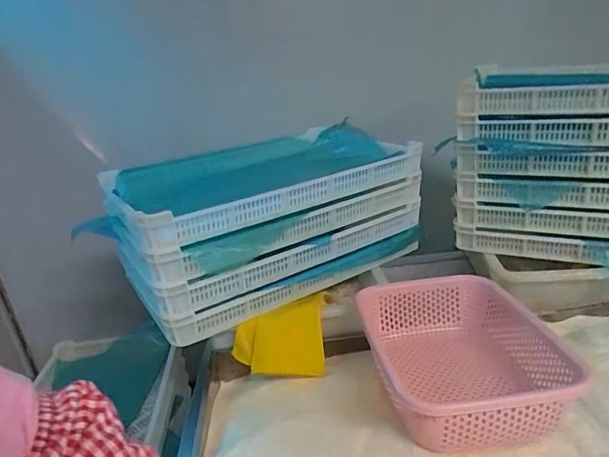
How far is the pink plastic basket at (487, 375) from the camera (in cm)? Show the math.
Edge pixels: (376, 366), (587, 367)
True size ≈ 32.4 cm
Size in pixels = √((587 − 376)² + (367 − 366)²) = 211 px
Focal length ≈ 450 px
Distance = focal length × true size / size in pixels = 450 × 32.4 / 211 = 69.1 cm
